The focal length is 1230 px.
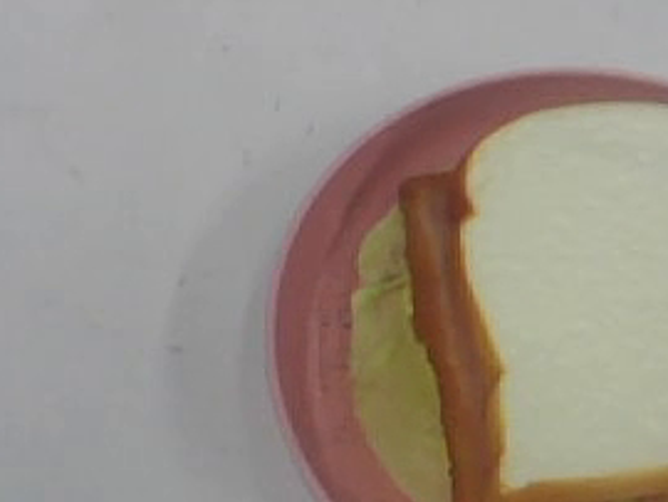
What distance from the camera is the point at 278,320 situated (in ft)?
1.251

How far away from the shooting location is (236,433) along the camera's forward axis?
389 millimetres

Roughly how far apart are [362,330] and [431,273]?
31 mm

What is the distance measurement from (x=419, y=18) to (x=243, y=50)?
0.231 feet

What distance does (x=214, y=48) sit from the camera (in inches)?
19.06

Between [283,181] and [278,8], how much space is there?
0.086 meters

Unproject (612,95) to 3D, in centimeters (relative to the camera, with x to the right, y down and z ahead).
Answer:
(9.5, -5.3, 42.3)

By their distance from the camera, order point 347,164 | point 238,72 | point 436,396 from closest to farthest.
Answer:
point 436,396, point 347,164, point 238,72

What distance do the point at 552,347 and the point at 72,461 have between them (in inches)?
5.97

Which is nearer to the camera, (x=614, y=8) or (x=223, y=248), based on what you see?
(x=223, y=248)

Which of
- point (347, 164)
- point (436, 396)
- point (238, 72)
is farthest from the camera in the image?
point (238, 72)

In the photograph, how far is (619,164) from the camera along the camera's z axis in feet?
1.272

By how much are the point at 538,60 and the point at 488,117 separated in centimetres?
7.0

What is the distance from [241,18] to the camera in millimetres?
493

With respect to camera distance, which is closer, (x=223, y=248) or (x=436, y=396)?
(x=436, y=396)

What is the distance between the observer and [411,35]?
488 millimetres

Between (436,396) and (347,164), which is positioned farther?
(347,164)

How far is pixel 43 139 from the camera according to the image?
0.458 m

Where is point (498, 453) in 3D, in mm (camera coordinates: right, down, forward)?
(45, 55, 333)

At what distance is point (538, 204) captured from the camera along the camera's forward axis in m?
0.378

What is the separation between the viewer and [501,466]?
12.94 inches

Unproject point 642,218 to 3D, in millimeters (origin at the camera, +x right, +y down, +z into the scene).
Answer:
(95, -10, 376)

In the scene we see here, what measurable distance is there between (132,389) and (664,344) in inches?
6.60
